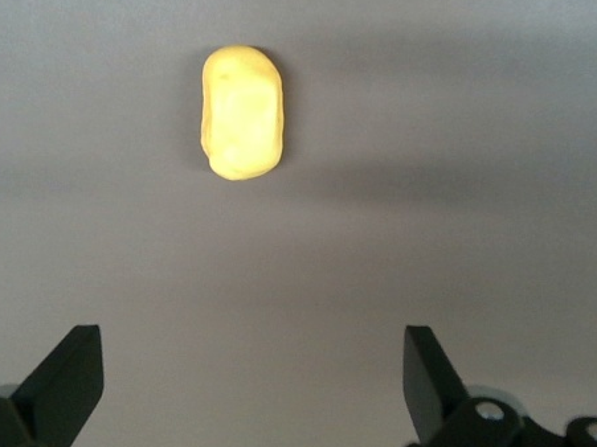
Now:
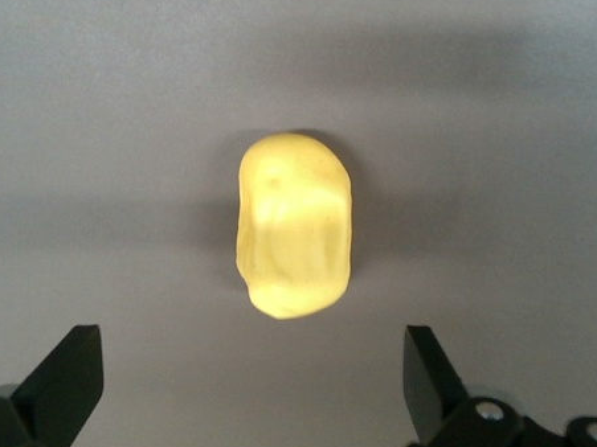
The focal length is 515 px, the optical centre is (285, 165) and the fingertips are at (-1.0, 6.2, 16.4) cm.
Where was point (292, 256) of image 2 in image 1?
[239, 127]
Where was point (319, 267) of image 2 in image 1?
[258, 137]
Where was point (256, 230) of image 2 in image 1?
[213, 108]
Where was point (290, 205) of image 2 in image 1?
[236, 92]
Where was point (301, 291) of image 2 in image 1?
[246, 155]
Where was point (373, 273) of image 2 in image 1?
[303, 155]
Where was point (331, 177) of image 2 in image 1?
[265, 73]
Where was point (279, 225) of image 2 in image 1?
[229, 105]
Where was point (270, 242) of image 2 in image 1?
[223, 118]
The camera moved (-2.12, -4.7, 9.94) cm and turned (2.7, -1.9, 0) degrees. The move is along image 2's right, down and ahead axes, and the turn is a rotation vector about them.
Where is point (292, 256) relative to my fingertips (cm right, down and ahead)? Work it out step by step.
Same point in image 1: (239, 127)
Lens distortion: small
With the camera's turn undone = (239, 127) rotated by (-2.7, 1.9, 0) degrees = (256, 151)
Shift in y = 151 - 256 = -105 px
Pixels from centre = 151 - 165 = -14 px
Depth = (focal length · move down - pixels from centre · move ahead) / shift = (515 · (-4.7) - (-14) · 9.94) / (-105) = (-2420.5 - (-139.16)) / (-105) = -2281.34 / (-105) = 21.7 cm
Right of the camera = (x - centre x) · depth / focal length = (292 - 285) · 21.7 / 515 = 0.3 cm
Down from the camera = (y - centre y) · depth / focal length = (256 - 165) · 21.7 / 515 = 3.8 cm
From the fingertips = (right, down, depth) - fingertips = (0.3, 3.8, 21.7) - (-1.0, 6.2, 16.4) = (1.3, -2.4, 5.3) cm
Between the fingers? no
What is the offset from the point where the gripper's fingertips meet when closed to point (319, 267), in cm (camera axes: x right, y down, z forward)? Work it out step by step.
Same point in image 1: (258, 137)
Lens distortion: small
With the camera's turn undone = (258, 137) rotated by (-2.7, 1.9, 0) degrees = (275, 161)
Shift in y = 161 - 267 = -106 px
Pixels from centre = 161 - 165 = -4 px
Depth = (focal length · move down - pixels from centre · move ahead) / shift = (515 · (-4.7) - (-4) · 9.94) / (-106) = (-2420.5 - (-39.76)) / (-106) = -2380.74 / (-106) = 22.5 cm
Right of the camera = (x - centre x) · depth / focal length = (319 - 285) · 22.5 / 515 = 1.5 cm
Down from the camera = (y - centre y) · depth / focal length = (267 - 165) · 22.5 / 515 = 4.5 cm
From the fingertips = (right, down, depth) - fingertips = (1.5, 4.5, 22.5) - (-1.0, 6.2, 16.4) = (2.5, -1.7, 6.1) cm
Between the fingers? no
